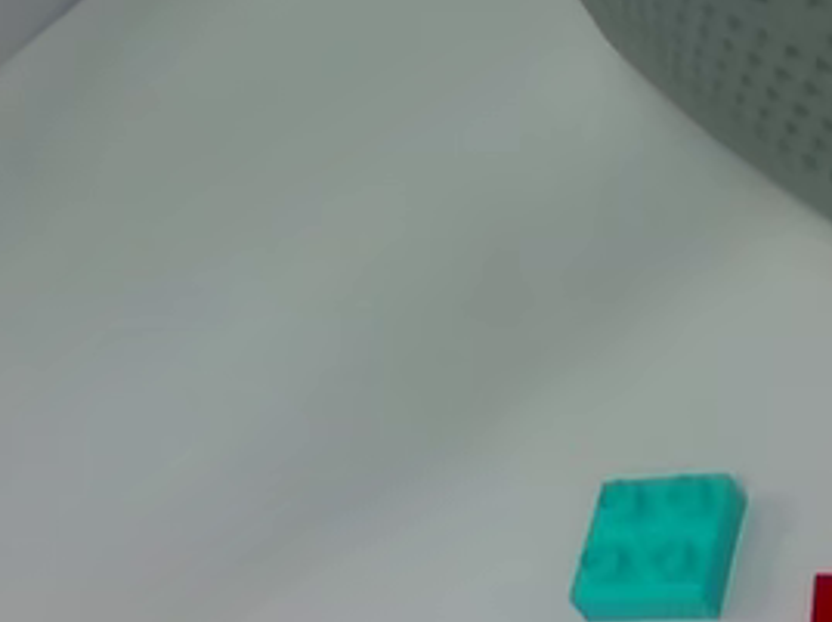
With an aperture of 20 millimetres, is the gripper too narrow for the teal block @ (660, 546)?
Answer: Yes
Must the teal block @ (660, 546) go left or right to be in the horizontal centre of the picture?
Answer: Left
